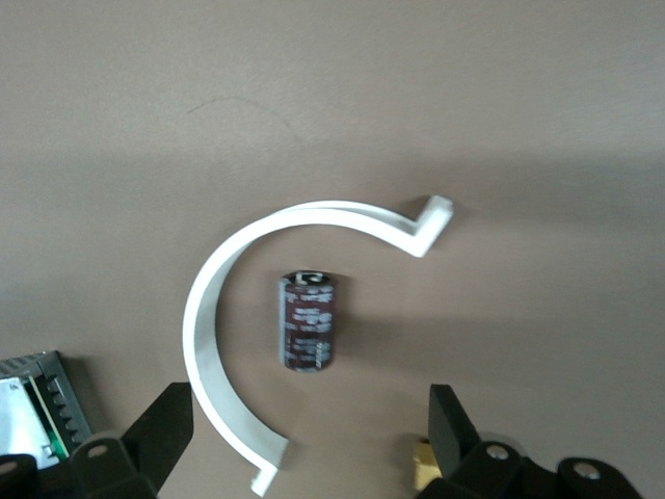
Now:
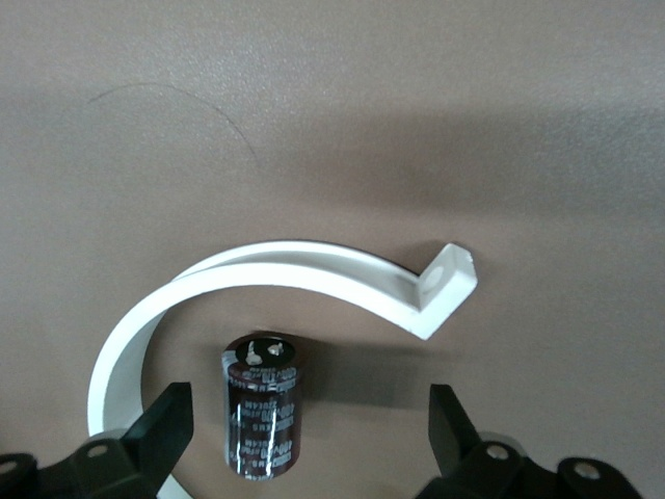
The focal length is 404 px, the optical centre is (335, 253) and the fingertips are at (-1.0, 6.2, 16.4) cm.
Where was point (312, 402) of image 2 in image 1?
[343, 324]
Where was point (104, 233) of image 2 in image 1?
[194, 204]
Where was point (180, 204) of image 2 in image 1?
[247, 180]
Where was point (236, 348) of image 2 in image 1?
[289, 277]
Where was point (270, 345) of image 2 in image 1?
[312, 276]
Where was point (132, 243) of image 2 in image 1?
[213, 210]
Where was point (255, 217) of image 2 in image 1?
[300, 186]
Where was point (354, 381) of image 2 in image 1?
[373, 305]
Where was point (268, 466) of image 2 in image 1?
[313, 360]
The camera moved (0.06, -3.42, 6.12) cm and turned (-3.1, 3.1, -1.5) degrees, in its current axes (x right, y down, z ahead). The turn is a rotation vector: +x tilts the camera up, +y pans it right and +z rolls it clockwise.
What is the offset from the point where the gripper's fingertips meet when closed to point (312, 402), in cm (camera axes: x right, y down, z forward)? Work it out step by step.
Match in image 1: (343, 324)
Lens distortion: small
Corrected for the turn = (343, 324) rotated by (3.1, -3.1, 1.5) degrees = (320, 302)
Disparity in y = 302 - 402 = -100 px
Pixels from centre = 302 - 253 = 49 px
Depth = (focal length * move down - pixels from centre * move ahead) / disparity = (404 * (-3.42) - 49 * 6.12) / (-100) = (-1381.68 - 299.88) / (-100) = -1681.56 / (-100) = 16.8 cm
Right of the camera = (x - centre x) * depth / focal length = (312 - 335) * 16.8 / 404 = -1.0 cm
Down from the camera = (y - centre y) * depth / focal length = (402 - 253) * 16.8 / 404 = 6.2 cm
Offset = (right, down, depth) - fingertips = (-1.0, 6.2, 16.8) - (-1.0, 6.2, 16.4) = (0.0, 0.0, 0.4) cm
If I closed now, would that point be between the fingertips? yes
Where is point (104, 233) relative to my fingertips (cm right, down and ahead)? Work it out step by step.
Match in image 1: (194, 204)
Lens distortion: small
Corrected for the turn = (194, 204) rotated by (3.1, -3.1, 1.5) degrees = (169, 176)
Disparity in x = 169 - 104 = 65 px
Pixels from centre = 169 - 335 = -166 px
Depth = (focal length * move right - pixels from centre * move ahead) / disparity = (404 * 0.06 - (-166) * 6.12) / 65 = (24.24 - (-1015.92)) / 65 = 1040.16 / 65 = 16.0 cm
Right of the camera ≈ -9.3 cm
Down from the camera ≈ -0.8 cm
Offset = (right, down, depth) - fingertips = (-9.3, -0.8, 16.0) - (-1.0, 6.2, 16.4) = (-8.3, -7.0, -0.4) cm
If I closed now, would that point be between the fingertips? no
